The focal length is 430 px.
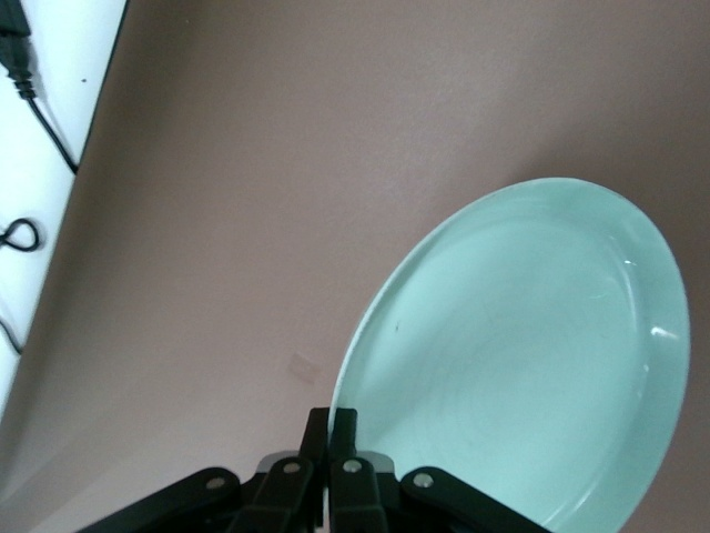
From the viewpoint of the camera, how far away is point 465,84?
28.4cm

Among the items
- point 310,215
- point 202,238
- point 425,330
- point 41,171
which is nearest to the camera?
point 425,330

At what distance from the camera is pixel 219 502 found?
4.12 inches

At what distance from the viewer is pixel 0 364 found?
51.9 cm

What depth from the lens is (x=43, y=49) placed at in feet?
1.211

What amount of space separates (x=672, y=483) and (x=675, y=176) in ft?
0.762

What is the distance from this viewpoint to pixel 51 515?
58.9cm

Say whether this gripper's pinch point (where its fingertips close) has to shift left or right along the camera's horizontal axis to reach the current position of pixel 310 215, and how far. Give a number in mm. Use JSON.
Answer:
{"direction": "left", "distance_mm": 28}

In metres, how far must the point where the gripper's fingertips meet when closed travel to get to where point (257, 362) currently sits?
0.256

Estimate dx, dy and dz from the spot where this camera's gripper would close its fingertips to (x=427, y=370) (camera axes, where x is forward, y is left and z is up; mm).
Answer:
(4, -37, 24)

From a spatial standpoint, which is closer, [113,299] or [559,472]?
[559,472]

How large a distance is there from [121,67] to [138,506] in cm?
36.8

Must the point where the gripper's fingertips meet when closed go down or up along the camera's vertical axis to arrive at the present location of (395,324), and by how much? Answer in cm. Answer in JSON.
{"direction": "up", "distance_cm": 4.3}

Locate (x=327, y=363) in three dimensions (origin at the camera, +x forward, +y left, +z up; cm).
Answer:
(38.3, 2.7, -8.2)

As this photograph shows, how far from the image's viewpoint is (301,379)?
396 mm

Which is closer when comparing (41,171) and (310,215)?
(310,215)

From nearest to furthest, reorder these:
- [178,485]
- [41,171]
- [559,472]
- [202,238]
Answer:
[178,485], [559,472], [202,238], [41,171]

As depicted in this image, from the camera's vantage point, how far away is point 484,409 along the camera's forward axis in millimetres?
180

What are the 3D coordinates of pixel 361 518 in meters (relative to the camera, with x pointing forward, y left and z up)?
(0.089, -0.001, -0.052)

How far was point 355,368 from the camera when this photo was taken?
15.5 centimetres

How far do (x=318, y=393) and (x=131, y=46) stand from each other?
0.334 metres

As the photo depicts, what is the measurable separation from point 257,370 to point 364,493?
322mm

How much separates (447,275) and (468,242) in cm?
1.5

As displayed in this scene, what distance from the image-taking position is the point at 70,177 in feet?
1.323

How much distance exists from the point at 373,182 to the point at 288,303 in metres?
0.130

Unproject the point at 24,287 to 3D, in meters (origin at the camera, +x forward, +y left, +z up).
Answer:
(0.466, 0.365, -0.017)

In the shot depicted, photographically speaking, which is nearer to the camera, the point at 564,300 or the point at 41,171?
the point at 564,300
